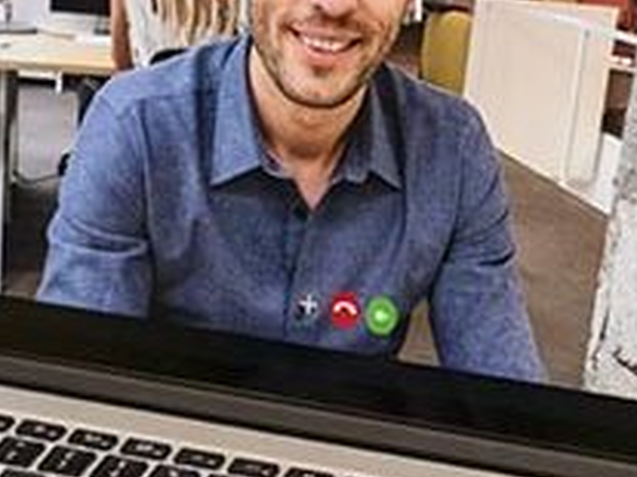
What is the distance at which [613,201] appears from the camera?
104cm

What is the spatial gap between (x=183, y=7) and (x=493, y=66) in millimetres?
125

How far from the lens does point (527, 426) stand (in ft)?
3.52

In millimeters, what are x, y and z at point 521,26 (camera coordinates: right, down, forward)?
(74, -77, 1037)

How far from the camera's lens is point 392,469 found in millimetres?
1071

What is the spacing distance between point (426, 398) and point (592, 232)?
10 centimetres

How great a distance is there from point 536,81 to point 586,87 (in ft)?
0.06

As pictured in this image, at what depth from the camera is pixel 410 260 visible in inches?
42.1

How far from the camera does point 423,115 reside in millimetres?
1062

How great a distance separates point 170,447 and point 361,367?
3.1 inches

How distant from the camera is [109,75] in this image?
109cm

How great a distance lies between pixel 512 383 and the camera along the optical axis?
1073 millimetres

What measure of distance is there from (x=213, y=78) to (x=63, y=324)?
12 cm

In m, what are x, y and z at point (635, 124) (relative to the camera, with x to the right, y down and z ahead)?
(0.12, -0.04, 1.06)

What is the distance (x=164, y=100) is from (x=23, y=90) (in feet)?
0.19

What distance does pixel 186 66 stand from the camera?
1092 mm

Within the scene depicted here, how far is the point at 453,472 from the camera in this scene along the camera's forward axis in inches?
42.2

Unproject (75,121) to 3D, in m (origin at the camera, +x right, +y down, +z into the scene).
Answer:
(-0.09, -0.04, 1.10)
